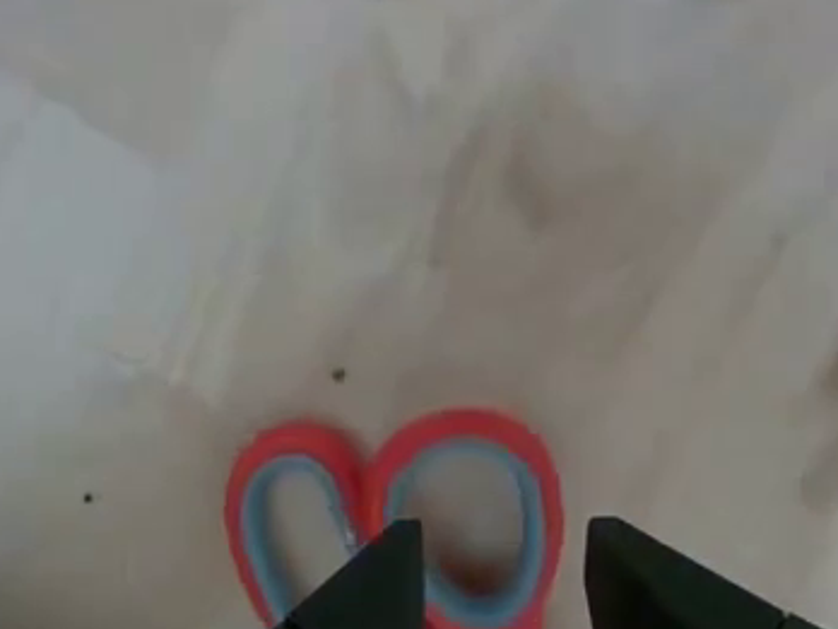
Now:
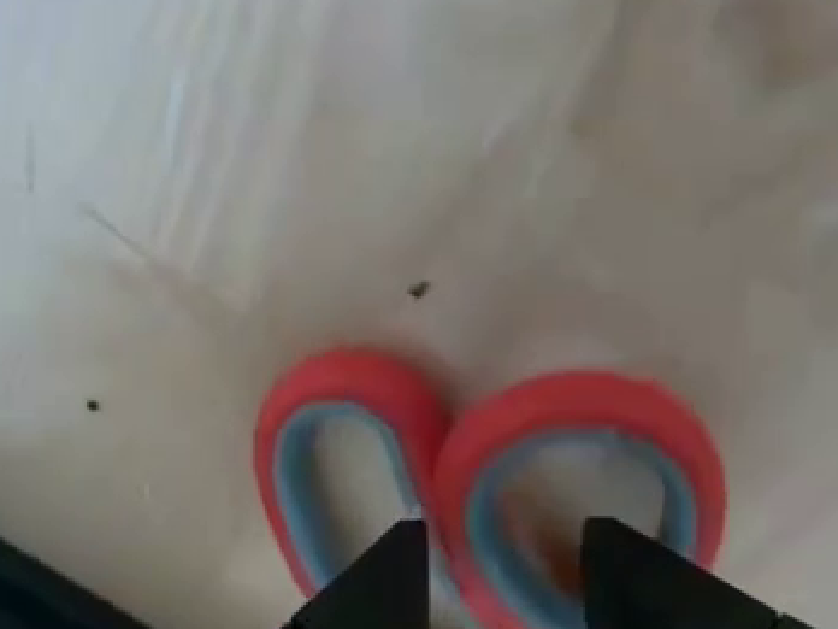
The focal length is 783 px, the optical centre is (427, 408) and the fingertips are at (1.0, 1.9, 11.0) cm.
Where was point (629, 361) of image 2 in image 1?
[487, 402]
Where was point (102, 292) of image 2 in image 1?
[103, 404]
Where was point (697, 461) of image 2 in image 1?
[538, 466]
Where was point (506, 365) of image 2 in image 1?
[403, 414]
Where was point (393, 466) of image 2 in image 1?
[329, 501]
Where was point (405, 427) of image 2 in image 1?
[338, 469]
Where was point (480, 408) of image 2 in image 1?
[389, 444]
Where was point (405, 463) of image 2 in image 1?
[340, 496]
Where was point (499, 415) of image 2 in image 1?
[401, 447]
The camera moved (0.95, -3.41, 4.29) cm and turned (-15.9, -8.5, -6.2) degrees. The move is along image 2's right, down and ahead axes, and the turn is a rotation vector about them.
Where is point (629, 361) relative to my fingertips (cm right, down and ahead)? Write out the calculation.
Match in image 1: (487, 402)
Lens distortion: small
With the camera's turn undone = (487, 402) rotated by (15.9, 8.5, 6.2) degrees = (624, 189)
Shift in y = 189 - 361 = -172 px
Pixels from centre = 189 - 408 = -219 px
Depth = (focal length * move down - pixels from centre * move ahead) / shift = (783 * (-3.41) - (-219) * 4.29) / (-172) = (-2670.03 - (-939.51)) / (-172) = -1730.52 / (-172) = 10.1 cm
Right of the camera = (x - centre x) * depth / focal length = (629 - 427) * 10.1 / 783 = 2.6 cm
Down from the camera = (y - centre y) * depth / focal length = (361 - 408) * 10.1 / 783 = -0.6 cm
Offset = (right, down, depth) - fingertips = (2.6, -0.6, 10.1) - (1.0, 1.9, 11.0) = (1.6, -2.5, -0.9) cm
Between the fingers? no
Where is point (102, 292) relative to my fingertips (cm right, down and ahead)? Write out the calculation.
Match in image 1: (103, 404)
Lens distortion: small
With the camera's turn undone = (103, 404) rotated by (15.9, 8.5, 6.2) degrees = (235, 157)
Shift in y = 157 - 292 = -135 px
Pixels from centre = 157 - 408 = -251 px
Depth = (focal length * move down - pixels from centre * move ahead) / shift = (783 * (-3.41) - (-251) * 4.29) / (-135) = (-2670.03 - (-1076.79)) / (-135) = -1593.24 / (-135) = 11.8 cm
Right of the camera = (x - centre x) * depth / focal length = (102 - 427) * 11.8 / 783 = -4.9 cm
Down from the camera = (y - centre y) * depth / focal length = (292 - 408) * 11.8 / 783 = -1.7 cm
Offset = (right, down, depth) - fingertips = (-4.9, -1.7, 11.8) - (1.0, 1.9, 11.0) = (-5.9, -3.6, 0.8) cm
Between the fingers? no
